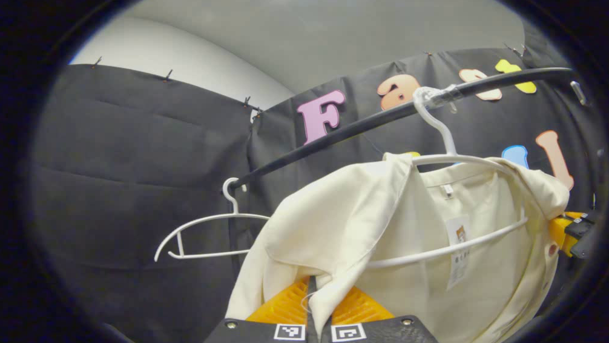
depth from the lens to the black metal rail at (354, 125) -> 24.8cm
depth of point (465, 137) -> 49.0cm
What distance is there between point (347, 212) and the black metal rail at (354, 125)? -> 15.9cm
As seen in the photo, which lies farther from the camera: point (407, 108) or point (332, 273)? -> point (407, 108)
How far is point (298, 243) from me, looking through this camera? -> 12.5cm
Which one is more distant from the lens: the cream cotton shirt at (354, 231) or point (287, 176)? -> point (287, 176)
